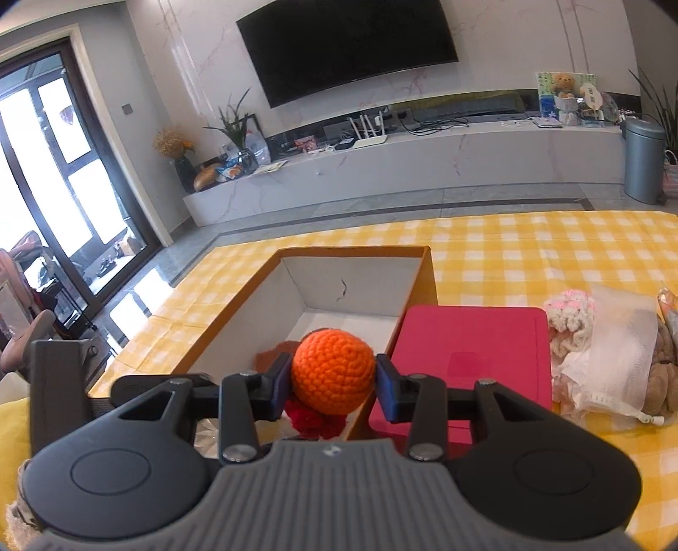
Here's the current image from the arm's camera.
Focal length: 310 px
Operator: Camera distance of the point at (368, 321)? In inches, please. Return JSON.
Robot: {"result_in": 16.7}
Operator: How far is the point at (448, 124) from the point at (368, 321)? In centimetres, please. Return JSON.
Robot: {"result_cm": 161.4}
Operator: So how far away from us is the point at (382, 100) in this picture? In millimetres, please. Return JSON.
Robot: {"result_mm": 1643}
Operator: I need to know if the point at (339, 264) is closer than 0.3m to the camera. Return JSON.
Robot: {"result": false}
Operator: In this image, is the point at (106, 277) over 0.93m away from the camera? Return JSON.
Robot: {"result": true}
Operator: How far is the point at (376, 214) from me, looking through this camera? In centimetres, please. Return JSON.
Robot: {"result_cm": 160.1}
